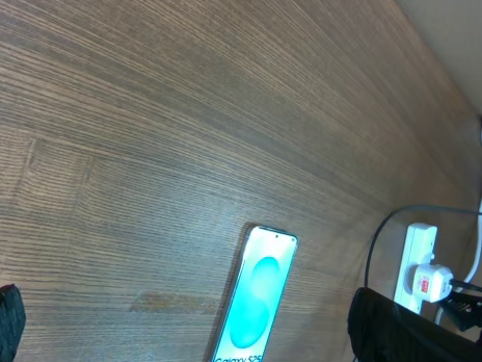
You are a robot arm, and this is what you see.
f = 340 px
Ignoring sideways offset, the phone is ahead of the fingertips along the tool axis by 20 centimetres.
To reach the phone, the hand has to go right.
